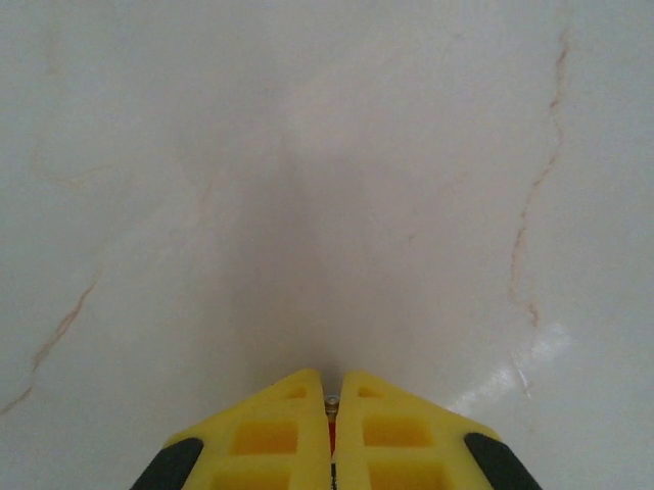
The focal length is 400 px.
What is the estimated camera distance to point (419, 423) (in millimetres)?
70

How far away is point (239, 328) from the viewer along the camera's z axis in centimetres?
9.5

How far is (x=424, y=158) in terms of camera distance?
9.3 cm

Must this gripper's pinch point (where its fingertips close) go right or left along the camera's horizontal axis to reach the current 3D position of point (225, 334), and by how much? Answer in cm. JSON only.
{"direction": "left", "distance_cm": 2.6}

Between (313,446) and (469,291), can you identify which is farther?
(469,291)

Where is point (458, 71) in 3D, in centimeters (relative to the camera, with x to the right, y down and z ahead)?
(3.0, -3.9, 9.1)

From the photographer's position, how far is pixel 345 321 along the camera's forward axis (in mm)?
96

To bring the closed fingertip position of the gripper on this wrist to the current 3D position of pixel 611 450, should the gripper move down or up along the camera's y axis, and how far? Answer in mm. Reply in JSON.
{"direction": "down", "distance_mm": 20}

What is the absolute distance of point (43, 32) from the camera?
0.085m

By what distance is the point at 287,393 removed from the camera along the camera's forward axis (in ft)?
0.264

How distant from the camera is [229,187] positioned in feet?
0.298

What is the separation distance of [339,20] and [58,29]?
0.060 m

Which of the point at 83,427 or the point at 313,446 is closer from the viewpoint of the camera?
the point at 313,446

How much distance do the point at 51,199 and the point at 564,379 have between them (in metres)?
0.131

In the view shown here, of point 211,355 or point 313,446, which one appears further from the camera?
point 211,355

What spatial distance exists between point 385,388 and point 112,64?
9.0 centimetres

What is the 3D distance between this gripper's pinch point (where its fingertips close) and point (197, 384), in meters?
0.033

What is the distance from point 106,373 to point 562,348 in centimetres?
11.2

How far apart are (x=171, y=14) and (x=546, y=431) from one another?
135mm

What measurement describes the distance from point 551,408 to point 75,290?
0.120 metres

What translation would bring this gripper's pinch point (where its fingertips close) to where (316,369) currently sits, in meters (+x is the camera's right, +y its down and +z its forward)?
(-0.004, -0.005, 0.004)

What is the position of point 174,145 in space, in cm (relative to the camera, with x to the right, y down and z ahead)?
(-3.4, -2.2, 8.9)

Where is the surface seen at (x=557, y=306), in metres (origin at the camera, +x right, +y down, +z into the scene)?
(0.057, 0.016, 0.099)

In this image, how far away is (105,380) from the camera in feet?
0.309

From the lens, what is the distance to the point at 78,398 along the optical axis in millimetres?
94
